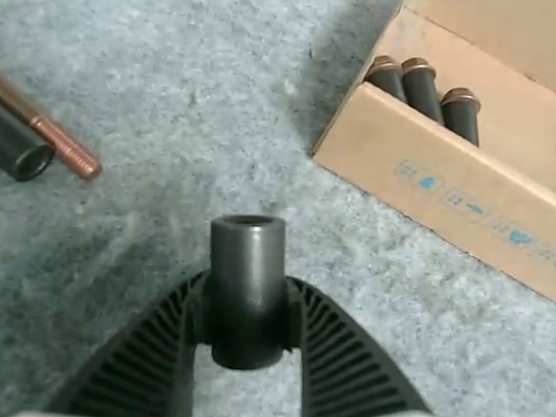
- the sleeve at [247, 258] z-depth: 11.0 centimetres.
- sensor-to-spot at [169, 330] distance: 10.1 centimetres.
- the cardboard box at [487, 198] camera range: 18.2 centimetres.
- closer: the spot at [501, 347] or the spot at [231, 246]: The spot at [231, 246].
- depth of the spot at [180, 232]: 17.7 centimetres.
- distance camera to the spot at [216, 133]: 20.4 centimetres.
